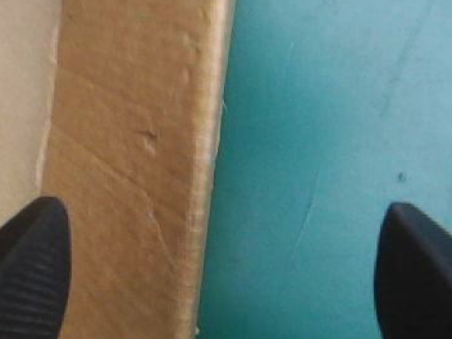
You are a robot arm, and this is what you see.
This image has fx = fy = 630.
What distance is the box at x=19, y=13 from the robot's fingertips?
Roughly 16.0 centimetres
